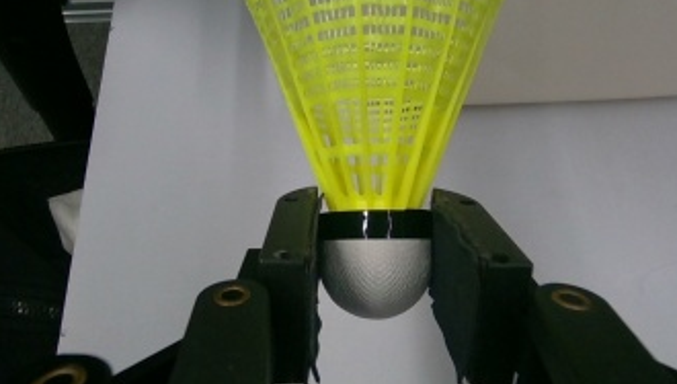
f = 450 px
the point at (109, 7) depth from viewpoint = 1193 mm
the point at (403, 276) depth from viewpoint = 88 mm
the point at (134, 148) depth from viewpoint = 268 mm
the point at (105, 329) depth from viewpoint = 227 mm
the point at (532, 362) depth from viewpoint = 69 mm
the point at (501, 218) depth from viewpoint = 254 mm
